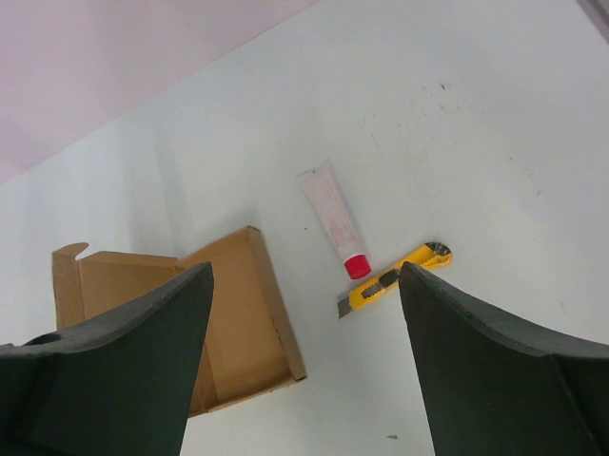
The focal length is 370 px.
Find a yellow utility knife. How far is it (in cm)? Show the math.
Position in the image: (432, 256)
Endpoints: (337, 304), (447, 248)
Span in pixels = √((447 - 337)² + (304 - 248)²) = 123 px
Real span ≈ 14.4 cm
Depth = focal length × real span / span in pixels = 370 × 14.4 / 123 = 43.3 cm
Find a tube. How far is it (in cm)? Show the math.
Position in the image: (318, 182)
Endpoints: (324, 229), (350, 216)
Span in pixels = √((350 - 324)² + (229 - 216)²) = 29 px
Real span ≈ 3.7 cm
Depth = focal length × real span / span in pixels = 370 × 3.7 / 29 = 47.2 cm
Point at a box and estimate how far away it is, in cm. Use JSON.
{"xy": [250, 358], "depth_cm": 47.4}
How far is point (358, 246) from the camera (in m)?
0.459
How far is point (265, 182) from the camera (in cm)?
53.5
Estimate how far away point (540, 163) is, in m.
0.407
